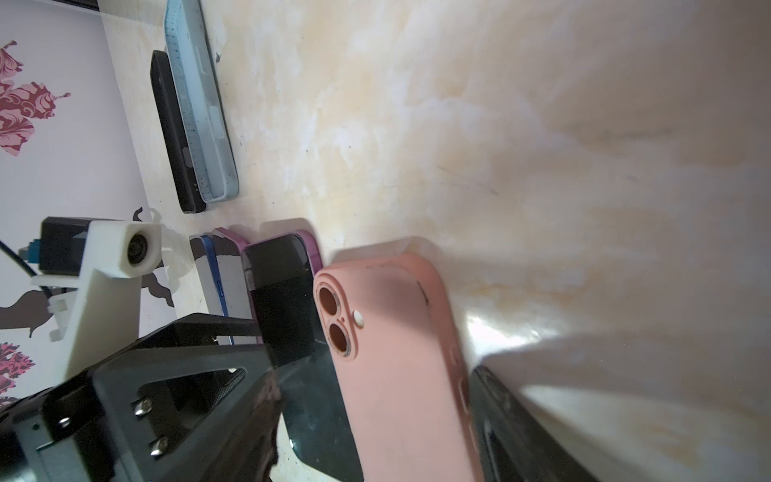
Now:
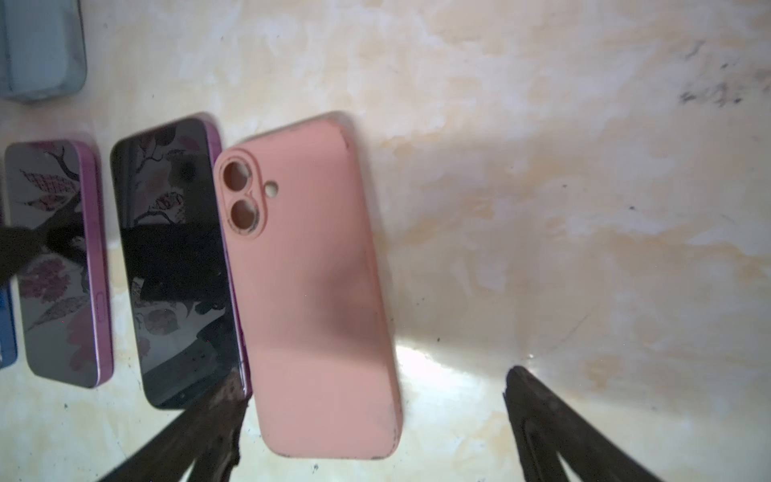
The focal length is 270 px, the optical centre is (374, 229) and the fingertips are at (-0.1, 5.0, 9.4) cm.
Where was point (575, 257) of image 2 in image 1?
out of view
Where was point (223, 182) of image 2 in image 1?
[320, 303]
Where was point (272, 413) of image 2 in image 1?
out of view
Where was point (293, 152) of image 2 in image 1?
[372, 291]
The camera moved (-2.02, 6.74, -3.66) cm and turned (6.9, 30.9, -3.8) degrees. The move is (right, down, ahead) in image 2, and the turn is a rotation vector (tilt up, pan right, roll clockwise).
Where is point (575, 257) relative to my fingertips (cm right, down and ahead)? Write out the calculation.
Match in image 1: out of view, so can't triangulate
Depth by eye ~ 10.9 cm
Right of the camera = (x - centre x) * depth / focal length = (575 - 374) * 10.9 / 270 = 8.1 cm
Down from the camera = (y - centre y) * depth / focal length = (257 - 229) * 10.9 / 270 = 1.1 cm
Offset = (right, down, depth) - fingertips = (8.1, 1.1, 10.9) - (-0.1, 5.0, 9.4) = (8.2, -3.9, 1.5) cm
Between the fingers? no
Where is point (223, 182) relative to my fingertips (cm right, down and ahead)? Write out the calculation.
Match in image 1: (320, 303)
Lens distortion: small
With the camera's turn undone = (320, 303) rotated by (-6.9, -30.9, 3.8) degrees = (111, 361)
Shift in y = 361 - 182 = 179 px
Pixels from centre = 361 - 229 = 132 px
Depth = (focal length * move down - pixels from centre * move ahead) / shift = (270 * 6.74 - 132 * (-3.66)) / 179 = (1819.8 - (-483.12)) / 179 = 2302.92 / 179 = 12.9 cm
Right of the camera = (x - centre x) * depth / focal length = (223 - 374) * 12.9 / 270 = -7.2 cm
Down from the camera = (y - centre y) * depth / focal length = (182 - 229) * 12.9 / 270 = -2.2 cm
Offset = (right, down, depth) - fingertips = (-7.2, -2.2, 12.9) - (-0.1, 5.0, 9.4) = (-7.1, -7.2, 3.5) cm
Between the fingers? no
